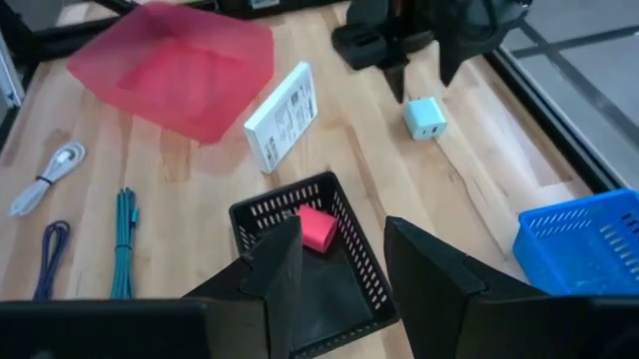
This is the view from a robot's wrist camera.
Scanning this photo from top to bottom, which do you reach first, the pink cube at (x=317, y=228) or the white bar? The white bar.
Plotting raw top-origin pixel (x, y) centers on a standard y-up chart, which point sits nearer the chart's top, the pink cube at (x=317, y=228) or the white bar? The pink cube.
